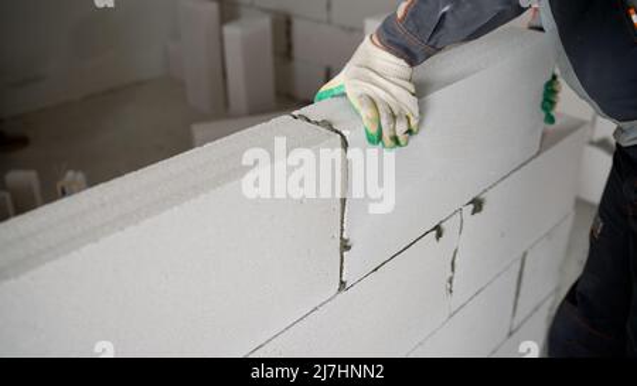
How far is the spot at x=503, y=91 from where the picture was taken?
Looks like 1.54 m.

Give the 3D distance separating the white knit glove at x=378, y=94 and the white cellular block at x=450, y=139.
Just about 0.18 m.

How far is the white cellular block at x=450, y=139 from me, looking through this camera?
The camera is 1.47 m from the white cellular block at x=450, y=139.

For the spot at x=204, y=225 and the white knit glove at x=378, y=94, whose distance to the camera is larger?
Looks like the white knit glove at x=378, y=94.

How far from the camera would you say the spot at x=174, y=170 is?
Somewhere near 1.22 m.

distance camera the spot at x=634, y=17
It's about 1.32 m away.

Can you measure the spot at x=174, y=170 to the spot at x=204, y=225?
Approximately 0.10 m.

